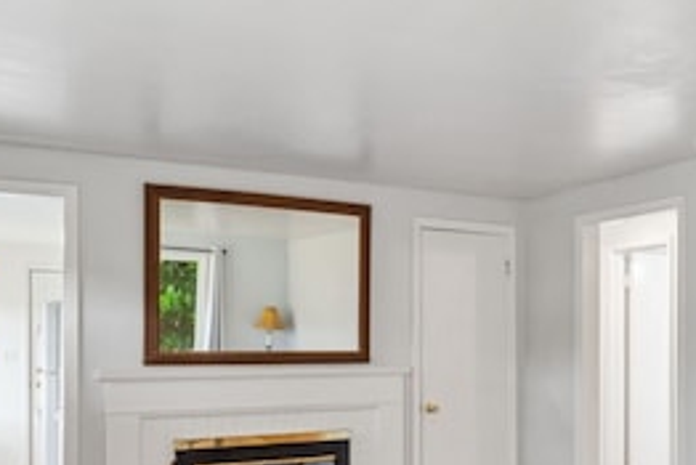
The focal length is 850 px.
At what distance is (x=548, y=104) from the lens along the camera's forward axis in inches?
132

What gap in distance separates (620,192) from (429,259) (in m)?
1.30

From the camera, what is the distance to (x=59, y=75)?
10.9 feet

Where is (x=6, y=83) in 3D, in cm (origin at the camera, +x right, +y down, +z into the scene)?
(-118, -51, 346)

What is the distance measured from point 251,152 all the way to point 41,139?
932 millimetres

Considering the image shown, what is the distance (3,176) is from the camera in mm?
4507

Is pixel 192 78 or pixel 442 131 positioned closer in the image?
pixel 192 78

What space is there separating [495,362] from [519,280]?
56 cm

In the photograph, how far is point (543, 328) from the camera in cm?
525

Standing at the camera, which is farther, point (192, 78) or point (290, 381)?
point (290, 381)

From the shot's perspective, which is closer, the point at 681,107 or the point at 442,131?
the point at 681,107

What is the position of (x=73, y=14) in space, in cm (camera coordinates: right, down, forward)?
(-75, -60, 273)

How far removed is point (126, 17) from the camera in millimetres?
2731

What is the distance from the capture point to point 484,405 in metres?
5.37

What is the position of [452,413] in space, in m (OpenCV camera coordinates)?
(0.67, 1.15, 5.29)

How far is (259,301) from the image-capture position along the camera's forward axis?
4967 mm

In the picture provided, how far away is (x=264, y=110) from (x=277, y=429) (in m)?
1.99

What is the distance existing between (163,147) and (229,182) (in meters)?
0.55

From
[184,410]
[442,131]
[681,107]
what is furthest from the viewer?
[184,410]

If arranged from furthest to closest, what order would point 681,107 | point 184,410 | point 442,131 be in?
point 184,410 > point 442,131 > point 681,107

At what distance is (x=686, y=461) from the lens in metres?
3.99

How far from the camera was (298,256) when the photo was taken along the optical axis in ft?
16.7

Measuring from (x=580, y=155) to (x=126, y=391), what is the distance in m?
2.58
